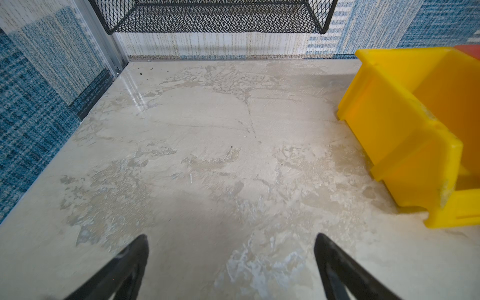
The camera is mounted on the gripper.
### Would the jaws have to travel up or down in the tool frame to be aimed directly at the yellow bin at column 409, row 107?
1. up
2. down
1.

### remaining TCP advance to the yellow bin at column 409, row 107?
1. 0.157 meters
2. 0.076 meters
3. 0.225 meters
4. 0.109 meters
2.

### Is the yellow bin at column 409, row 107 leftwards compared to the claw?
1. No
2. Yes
1.

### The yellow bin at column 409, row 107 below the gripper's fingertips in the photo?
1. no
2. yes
1.

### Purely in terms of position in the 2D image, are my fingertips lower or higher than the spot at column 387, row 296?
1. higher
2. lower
1.

